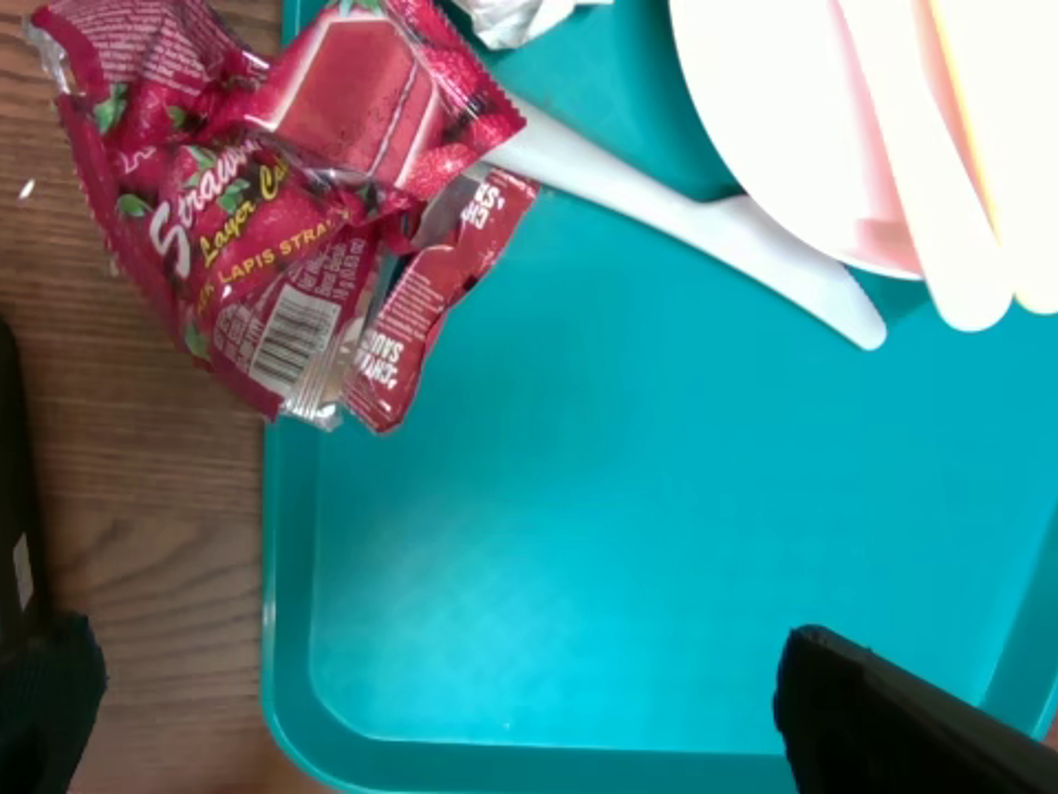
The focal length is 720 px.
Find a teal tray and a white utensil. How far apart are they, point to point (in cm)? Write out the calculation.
Teal tray: at (671, 481), depth: about 25.2 cm
White utensil: at (951, 230), depth: about 20.0 cm
Offset across the image: about 9.9 cm
Depth offset = 25.2 - 20.0 = 5.2 cm
Total distance = sqrt(offset across the image^2 + depth offset^2) = sqrt(9.9^2 + 5.2^2) = 11.2 cm
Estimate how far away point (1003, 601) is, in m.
0.276
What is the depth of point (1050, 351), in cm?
24.6
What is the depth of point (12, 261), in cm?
21.9
